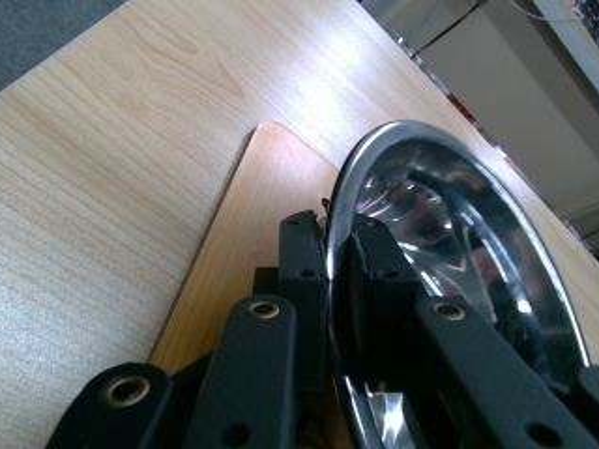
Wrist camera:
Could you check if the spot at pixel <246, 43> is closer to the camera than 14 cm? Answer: no
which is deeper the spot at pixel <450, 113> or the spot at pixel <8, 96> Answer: spot at pixel <450, 113>
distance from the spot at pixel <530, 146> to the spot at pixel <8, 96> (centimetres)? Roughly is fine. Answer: 191
